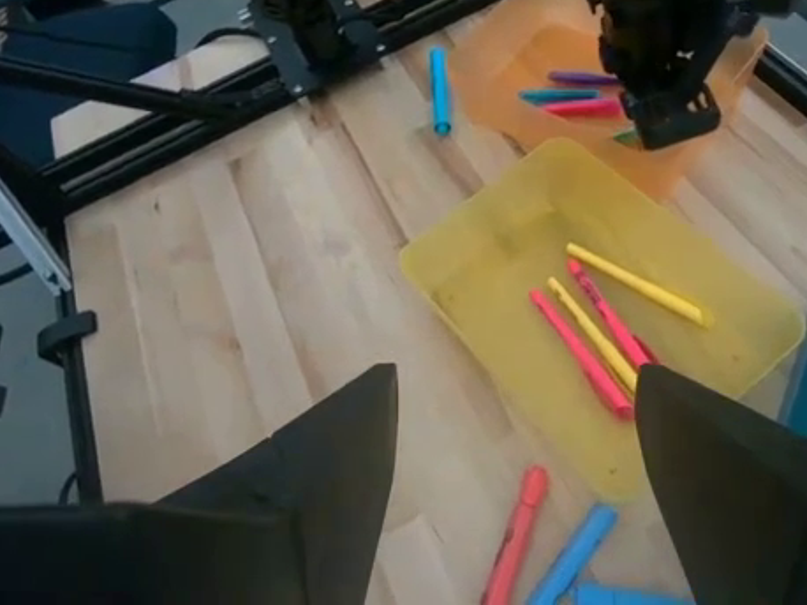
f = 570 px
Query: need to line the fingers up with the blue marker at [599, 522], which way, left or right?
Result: right
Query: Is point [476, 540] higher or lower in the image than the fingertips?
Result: Lower.
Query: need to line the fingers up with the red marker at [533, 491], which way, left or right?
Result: right
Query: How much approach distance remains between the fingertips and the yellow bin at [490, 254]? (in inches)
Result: 16.2
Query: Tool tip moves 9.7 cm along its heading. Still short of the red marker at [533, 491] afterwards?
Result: Yep.
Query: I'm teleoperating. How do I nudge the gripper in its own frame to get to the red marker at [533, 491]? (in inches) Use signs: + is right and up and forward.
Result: (1.4, -8.9, 9.5)
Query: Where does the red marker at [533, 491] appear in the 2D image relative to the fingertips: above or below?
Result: Below.
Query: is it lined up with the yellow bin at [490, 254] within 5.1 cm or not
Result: Nope.
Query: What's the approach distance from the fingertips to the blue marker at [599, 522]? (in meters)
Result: 0.218
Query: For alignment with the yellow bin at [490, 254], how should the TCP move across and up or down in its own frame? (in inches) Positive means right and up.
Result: (0.4, -3.9)
